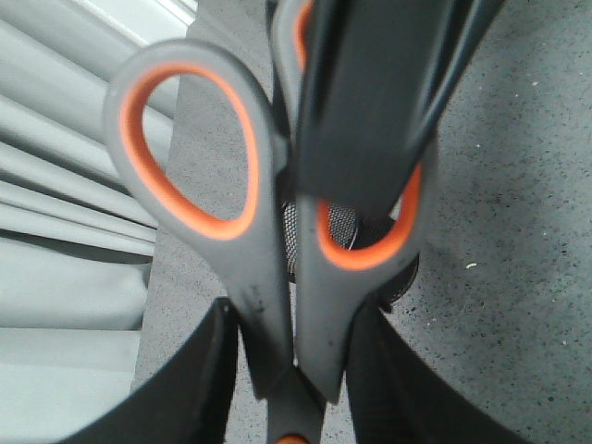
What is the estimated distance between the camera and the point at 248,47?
2.412 feet

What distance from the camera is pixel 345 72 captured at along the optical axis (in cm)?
8.3

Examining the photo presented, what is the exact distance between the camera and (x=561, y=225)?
1.071ft

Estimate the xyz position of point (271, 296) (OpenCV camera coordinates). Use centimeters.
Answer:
(-0.6, 2.2, 10.8)

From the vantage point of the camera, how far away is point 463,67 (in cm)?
8.2

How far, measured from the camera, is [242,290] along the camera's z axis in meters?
0.109

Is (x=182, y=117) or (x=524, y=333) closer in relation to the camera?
(x=524, y=333)

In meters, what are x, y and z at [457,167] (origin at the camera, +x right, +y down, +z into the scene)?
(0.140, -0.031, 0.400)

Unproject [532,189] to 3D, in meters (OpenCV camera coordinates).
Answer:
(0.180, -0.011, 0.350)

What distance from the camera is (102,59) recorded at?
779 millimetres

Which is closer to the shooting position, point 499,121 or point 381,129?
point 381,129

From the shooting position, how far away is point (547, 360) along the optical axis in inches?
11.85

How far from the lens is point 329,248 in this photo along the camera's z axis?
0.105 meters

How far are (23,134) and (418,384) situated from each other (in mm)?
680

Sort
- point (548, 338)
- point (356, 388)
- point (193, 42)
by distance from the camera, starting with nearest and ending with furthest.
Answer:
point (356, 388) → point (193, 42) → point (548, 338)

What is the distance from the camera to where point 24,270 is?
56.2cm

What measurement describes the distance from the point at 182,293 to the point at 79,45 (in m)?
0.456

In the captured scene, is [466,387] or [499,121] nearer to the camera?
[466,387]

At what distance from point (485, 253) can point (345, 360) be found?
0.303 meters

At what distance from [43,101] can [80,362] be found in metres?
0.377

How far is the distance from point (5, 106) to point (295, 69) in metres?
0.635

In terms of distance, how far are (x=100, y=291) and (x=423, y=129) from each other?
0.635 metres

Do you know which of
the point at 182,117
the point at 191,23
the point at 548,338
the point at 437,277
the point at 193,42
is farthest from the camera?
the point at 191,23
